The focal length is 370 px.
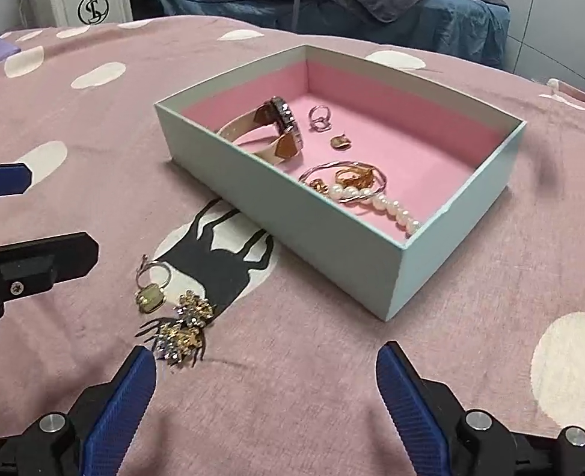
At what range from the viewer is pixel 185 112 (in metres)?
0.250

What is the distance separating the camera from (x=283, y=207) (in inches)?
6.83

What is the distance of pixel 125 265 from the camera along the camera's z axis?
0.626 ft

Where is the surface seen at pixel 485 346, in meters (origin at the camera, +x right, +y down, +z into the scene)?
(0.088, 0.048, 0.145)

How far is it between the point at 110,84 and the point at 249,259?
30.8cm

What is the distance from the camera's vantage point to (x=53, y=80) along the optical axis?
38.3 centimetres

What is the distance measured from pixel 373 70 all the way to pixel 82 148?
0.243 meters

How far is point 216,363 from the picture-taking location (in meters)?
0.149

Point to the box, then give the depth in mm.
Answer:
[291,205], 167 mm

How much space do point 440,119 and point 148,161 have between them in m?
0.214

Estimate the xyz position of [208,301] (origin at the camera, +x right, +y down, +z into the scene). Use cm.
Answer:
(-4.1, 3.1, 17.5)

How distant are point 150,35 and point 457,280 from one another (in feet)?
1.700

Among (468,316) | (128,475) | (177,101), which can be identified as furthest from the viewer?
(177,101)

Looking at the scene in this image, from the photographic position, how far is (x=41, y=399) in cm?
12.8

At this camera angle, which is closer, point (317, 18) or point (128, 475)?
point (128, 475)

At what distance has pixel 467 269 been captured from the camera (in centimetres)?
17.7

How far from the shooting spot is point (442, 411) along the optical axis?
7.9cm

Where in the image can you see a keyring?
(153, 286)

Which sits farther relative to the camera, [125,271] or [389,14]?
[389,14]
